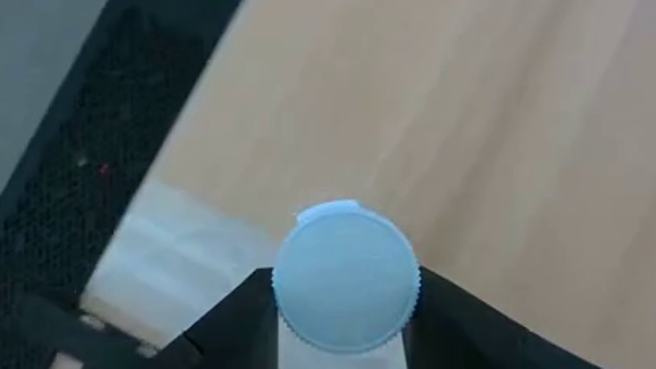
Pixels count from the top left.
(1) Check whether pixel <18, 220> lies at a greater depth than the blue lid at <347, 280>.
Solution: yep
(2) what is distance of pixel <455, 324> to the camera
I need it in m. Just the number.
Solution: 0.078
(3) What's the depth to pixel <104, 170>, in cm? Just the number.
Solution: 56.4
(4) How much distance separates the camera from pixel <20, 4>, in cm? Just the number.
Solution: 117.1
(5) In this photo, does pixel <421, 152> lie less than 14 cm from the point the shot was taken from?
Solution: nope
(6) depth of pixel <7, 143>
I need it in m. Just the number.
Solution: 1.124
